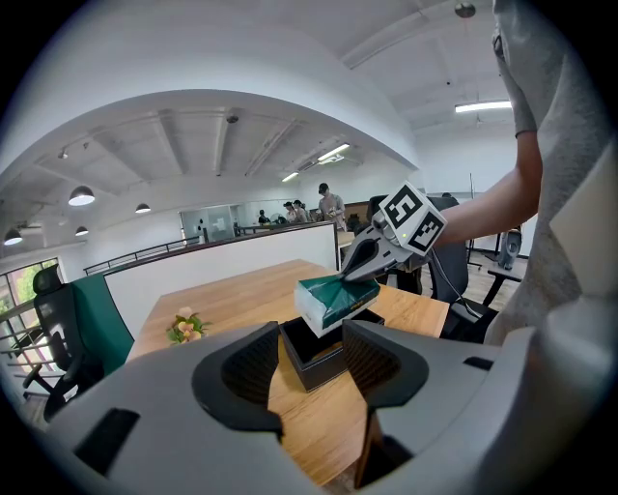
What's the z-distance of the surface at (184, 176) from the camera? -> 4439 millimeters
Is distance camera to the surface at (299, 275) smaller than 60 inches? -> yes
